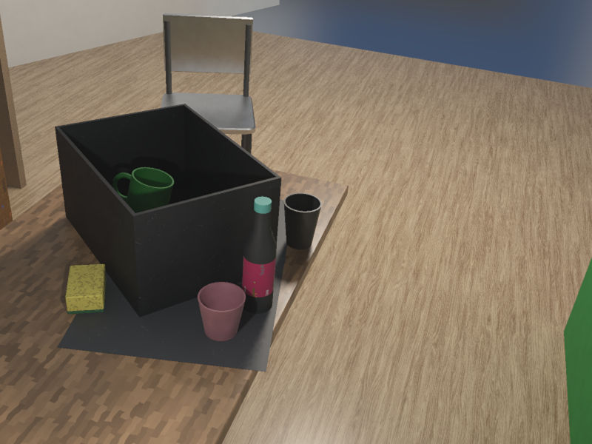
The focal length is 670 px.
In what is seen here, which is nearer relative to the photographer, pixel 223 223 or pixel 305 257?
pixel 223 223

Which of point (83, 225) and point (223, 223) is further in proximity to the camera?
point (83, 225)

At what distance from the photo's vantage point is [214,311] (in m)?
1.153

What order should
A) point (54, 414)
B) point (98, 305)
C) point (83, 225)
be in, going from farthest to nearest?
1. point (83, 225)
2. point (98, 305)
3. point (54, 414)

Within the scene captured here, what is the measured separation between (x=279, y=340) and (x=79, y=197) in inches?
52.16

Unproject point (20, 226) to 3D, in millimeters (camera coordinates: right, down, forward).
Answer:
(-601, 10, 1463)

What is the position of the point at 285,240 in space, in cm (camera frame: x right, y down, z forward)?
(-2.4, 4.0, 149.8)

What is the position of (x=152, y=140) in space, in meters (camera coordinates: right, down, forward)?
(-0.330, -0.186, 1.538)

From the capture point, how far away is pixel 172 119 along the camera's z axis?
154.3 cm

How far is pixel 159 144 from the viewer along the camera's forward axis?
5.100 feet

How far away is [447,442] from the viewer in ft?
7.179

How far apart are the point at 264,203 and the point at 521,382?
65.68 inches

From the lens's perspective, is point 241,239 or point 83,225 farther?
point 83,225

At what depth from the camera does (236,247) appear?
1300 millimetres

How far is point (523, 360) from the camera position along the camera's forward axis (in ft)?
8.368

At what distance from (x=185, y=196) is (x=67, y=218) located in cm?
27.6

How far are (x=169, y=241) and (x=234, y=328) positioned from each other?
0.634 ft

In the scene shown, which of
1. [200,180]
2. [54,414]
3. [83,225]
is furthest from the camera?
[200,180]

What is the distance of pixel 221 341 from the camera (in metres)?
1.204

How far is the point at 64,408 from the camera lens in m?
1.048

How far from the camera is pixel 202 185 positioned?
1569 millimetres

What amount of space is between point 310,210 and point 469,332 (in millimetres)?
1432

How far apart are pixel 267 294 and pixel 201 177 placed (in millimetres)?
419
